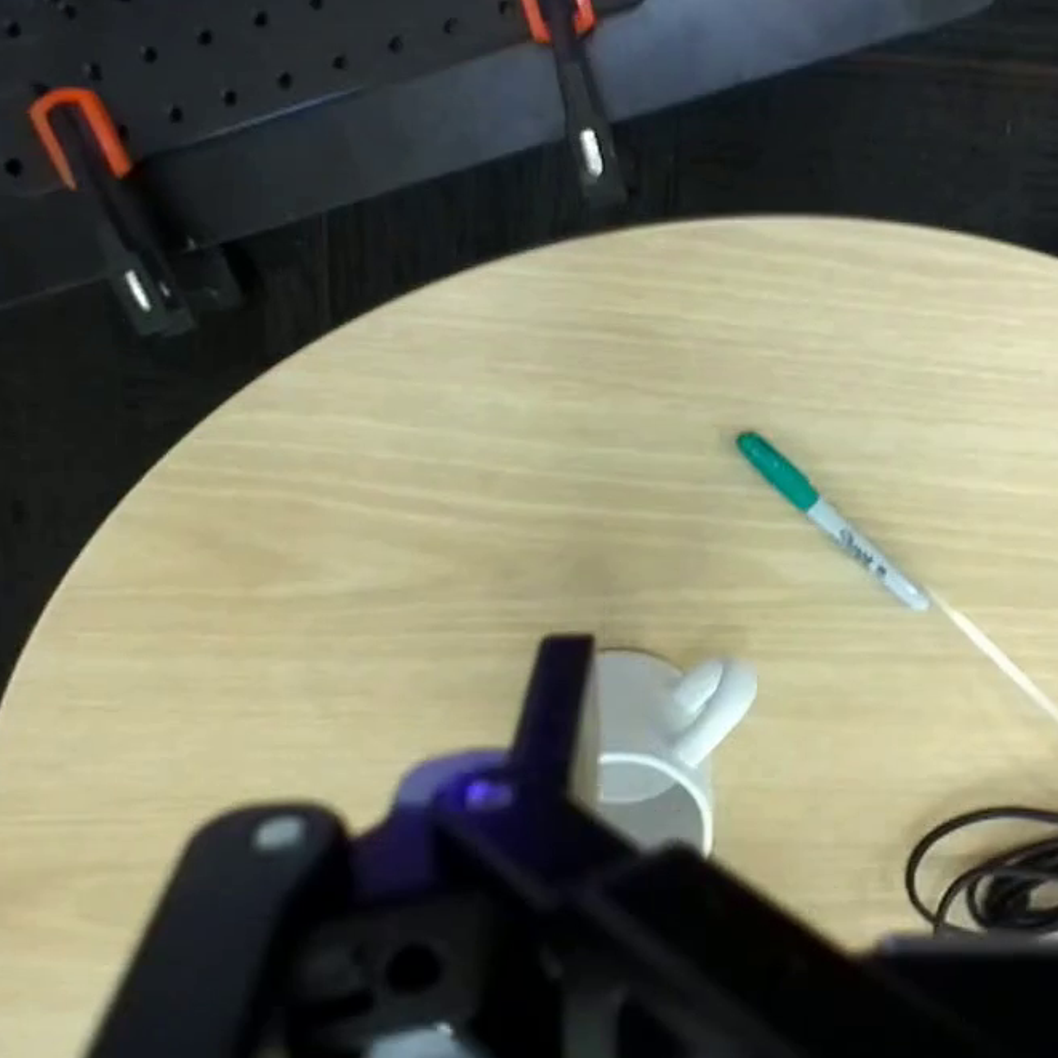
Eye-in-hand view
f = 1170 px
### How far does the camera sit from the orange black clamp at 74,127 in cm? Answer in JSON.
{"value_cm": 52.1}

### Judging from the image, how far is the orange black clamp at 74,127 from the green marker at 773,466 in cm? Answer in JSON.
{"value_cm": 35.5}

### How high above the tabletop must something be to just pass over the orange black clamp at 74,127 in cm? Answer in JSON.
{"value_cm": 3.1}

